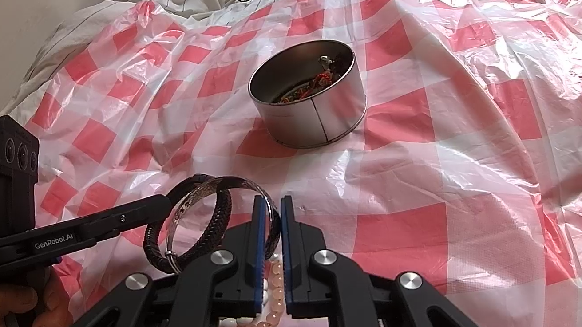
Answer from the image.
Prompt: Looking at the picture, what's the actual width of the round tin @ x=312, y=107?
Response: roughly 8.8 centimeters

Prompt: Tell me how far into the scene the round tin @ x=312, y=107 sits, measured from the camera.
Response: roughly 19.9 centimeters

